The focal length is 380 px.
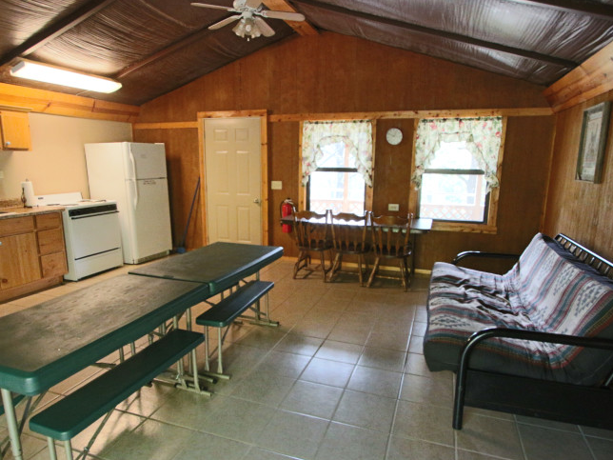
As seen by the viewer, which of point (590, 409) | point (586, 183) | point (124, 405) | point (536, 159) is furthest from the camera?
point (536, 159)

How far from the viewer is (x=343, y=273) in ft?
16.4

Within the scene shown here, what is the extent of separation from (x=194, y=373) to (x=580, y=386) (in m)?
2.11

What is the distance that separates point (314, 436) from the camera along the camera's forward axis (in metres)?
2.01

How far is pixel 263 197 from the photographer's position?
547 centimetres

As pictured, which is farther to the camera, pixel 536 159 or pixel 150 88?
pixel 150 88

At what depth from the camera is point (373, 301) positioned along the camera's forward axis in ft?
13.1

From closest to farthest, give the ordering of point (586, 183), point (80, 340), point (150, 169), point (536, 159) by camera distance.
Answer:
1. point (80, 340)
2. point (586, 183)
3. point (536, 159)
4. point (150, 169)

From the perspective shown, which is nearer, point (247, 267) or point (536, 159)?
point (247, 267)

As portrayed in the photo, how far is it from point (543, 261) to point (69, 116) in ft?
18.4

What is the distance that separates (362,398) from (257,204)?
3.64m

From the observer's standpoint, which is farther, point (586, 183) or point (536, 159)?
point (536, 159)

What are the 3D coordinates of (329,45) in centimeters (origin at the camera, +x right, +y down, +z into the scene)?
(30, -235, 490)

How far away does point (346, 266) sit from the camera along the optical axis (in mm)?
5232

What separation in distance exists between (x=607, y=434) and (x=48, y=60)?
5.52m

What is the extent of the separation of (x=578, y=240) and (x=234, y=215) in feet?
13.7

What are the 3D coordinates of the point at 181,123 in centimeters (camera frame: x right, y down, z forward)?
(-189, -161, 577)

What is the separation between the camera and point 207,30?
4.32 m

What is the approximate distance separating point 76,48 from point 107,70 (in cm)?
72

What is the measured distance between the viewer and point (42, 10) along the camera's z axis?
319 centimetres

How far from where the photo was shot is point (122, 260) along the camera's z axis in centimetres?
516

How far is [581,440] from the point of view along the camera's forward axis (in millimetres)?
2002

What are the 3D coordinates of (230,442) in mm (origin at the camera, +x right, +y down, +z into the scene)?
(-394, 1106, 1958)
